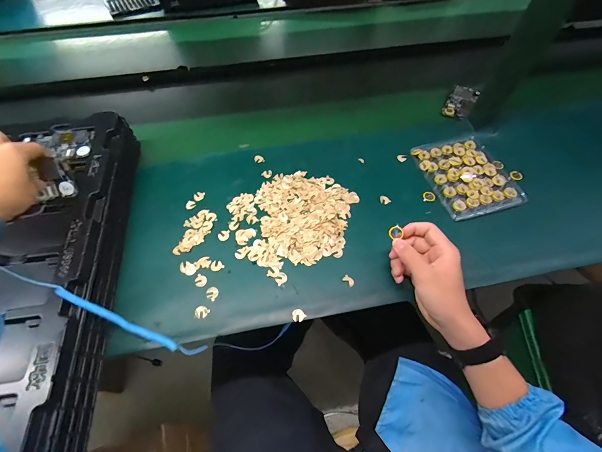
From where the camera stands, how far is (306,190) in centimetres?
54.4

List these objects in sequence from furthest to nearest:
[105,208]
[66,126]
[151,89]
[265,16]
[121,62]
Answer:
1. [265,16]
2. [121,62]
3. [151,89]
4. [66,126]
5. [105,208]

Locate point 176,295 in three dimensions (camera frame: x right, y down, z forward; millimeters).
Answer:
(-188, 105, 447)

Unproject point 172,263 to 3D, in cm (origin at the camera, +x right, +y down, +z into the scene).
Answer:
(-20.3, 6.0, 47.0)

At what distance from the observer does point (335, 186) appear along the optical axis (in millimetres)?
555

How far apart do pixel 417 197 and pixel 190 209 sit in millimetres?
415

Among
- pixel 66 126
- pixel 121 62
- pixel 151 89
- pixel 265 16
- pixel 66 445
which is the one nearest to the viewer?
pixel 66 445

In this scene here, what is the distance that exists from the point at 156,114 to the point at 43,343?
2.461 ft

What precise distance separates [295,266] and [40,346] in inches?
12.92

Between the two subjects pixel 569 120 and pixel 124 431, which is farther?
pixel 124 431

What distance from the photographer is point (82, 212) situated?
427 mm

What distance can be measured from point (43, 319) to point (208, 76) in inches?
25.64

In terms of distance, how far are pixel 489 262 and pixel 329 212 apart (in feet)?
0.95

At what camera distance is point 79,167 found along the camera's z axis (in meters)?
0.48

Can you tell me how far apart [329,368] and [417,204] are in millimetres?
736

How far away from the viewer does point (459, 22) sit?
1077 mm

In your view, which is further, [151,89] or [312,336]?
[312,336]

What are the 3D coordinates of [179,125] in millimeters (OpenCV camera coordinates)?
(-280, -231, 680)

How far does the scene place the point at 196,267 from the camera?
466 millimetres

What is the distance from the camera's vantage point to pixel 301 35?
3.524 ft

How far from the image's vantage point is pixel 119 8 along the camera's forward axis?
3.159ft

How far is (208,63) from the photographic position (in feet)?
4.67
